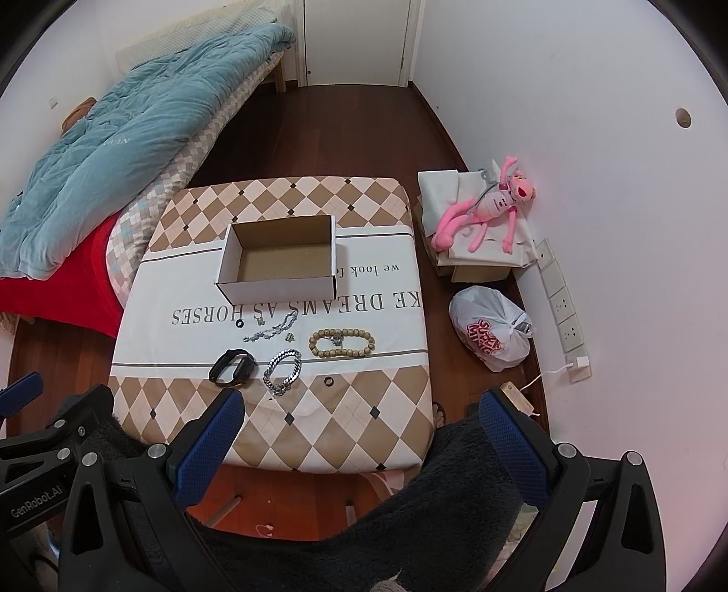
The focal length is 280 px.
1. Say the depth of the spot at pixel (300, 476). In cm, please. Reply in plain English.
It's about 68.7 centimetres away.
2. I need the depth offset of the spot at pixel (454, 347) relative to the spot at pixel (383, 204), please. In cm, please. Reply in plain English.
Just about 35.2 centimetres.
3. How much distance separates the camera from the spot at pixel (409, 125)? In cm, please. Reply in plain English.
151.2 centimetres, roughly.
4. What's the distance from my viewpoint to the spot at pixel (154, 122)? In cm, please. Reply in plain English.
I'd say 47.9 centimetres.
5. Can you tell if the spot at pixel (446, 335) is closer to the camera than the spot at pixel (164, 243)?
No.
6. Compute the norm of the vector from the spot at pixel (164, 243) to the spot at pixel (154, 122). In cm, please. Reply in plain English.
My estimate is 39.9 centimetres.
